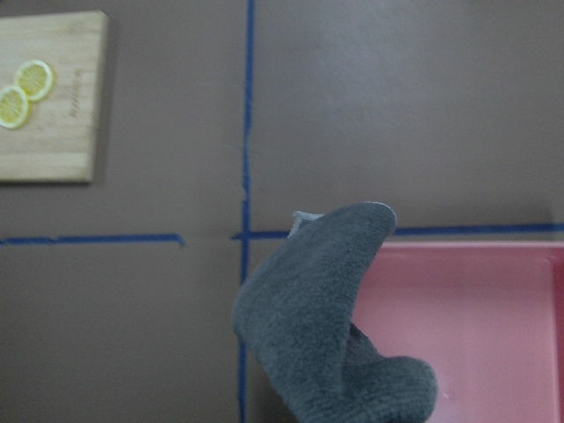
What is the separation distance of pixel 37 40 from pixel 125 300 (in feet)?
1.266

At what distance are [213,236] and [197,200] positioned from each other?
52 mm

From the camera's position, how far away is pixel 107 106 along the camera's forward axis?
55.8 cm

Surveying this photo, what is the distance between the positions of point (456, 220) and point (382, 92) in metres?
0.180

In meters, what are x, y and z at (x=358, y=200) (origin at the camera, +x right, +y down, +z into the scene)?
(0.091, -0.012, 0.492)

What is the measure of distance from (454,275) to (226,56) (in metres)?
0.395

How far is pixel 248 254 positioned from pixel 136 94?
0.882 feet

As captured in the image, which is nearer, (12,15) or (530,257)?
(530,257)

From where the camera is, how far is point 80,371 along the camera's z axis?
520mm

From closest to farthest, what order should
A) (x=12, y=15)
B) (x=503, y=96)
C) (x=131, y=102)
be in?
(x=503, y=96) → (x=131, y=102) → (x=12, y=15)

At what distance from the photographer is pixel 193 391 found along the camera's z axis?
0.495 metres

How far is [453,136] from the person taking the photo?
48.6 centimetres

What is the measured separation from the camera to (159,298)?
1.691 ft

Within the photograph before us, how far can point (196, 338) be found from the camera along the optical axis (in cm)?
50.2

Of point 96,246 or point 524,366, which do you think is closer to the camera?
point 524,366

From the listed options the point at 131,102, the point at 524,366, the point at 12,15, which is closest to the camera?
the point at 524,366

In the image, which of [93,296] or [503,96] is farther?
[93,296]

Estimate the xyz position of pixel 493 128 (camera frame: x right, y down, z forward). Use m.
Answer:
(0.249, -0.097, 0.481)

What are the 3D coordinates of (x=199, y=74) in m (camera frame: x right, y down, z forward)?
(-0.112, -0.181, 0.545)

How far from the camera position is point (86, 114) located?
1.789 feet

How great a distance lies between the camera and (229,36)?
54.5cm

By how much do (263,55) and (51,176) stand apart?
32.5 centimetres

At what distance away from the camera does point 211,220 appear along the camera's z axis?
51.7 centimetres
